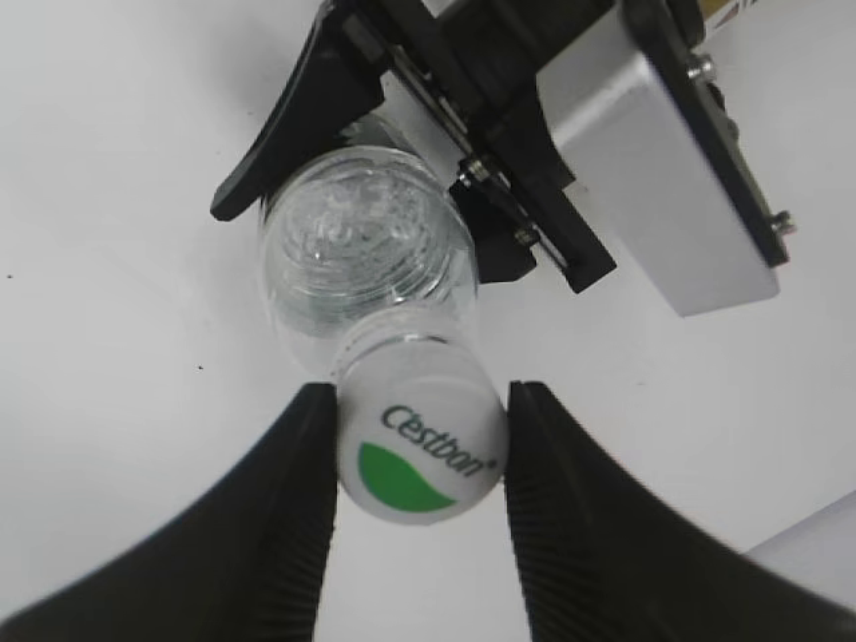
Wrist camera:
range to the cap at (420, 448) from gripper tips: 0.3 centimeters.
